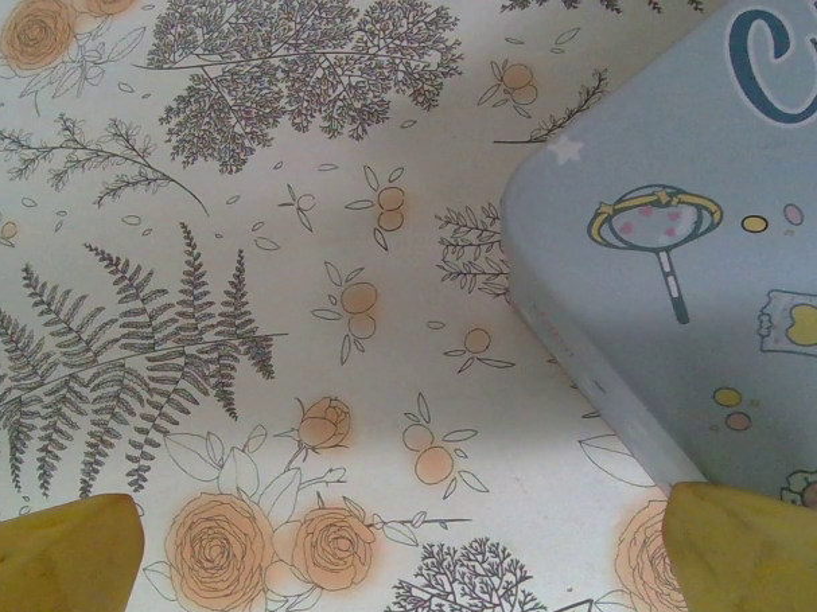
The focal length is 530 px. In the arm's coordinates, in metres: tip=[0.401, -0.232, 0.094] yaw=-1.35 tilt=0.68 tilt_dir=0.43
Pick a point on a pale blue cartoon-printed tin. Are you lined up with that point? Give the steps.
Pale blue cartoon-printed tin: pixel (684, 332)
Going straight down, the gripper lands at: (440, 479)
Error right in the picture ~ 0.050 m
Error up in the picture ~ 0.031 m
Picture right, in the arm's axes = (cos(yaw), sin(yaw)) = (cos(-1.35), sin(-1.35)) = (0.219, -0.976)
Picture up, in the arm's axes = (-sin(yaw), cos(yaw)) = (0.976, 0.219)
Move = error right * picture right + error up * picture up = 0.050 * (0.219, -0.976) + 0.031 * (0.976, 0.219) = (0.041, -0.042) m
New position = tip + move = (0.401, -0.232) + (0.041, -0.042) = (0.442, -0.274) m
Distance to move = sqrt(0.041**2 + (-0.042)**2) = 0.059 m
Lined up (within 0.02 m)? 0.059 >= 0.02, so no
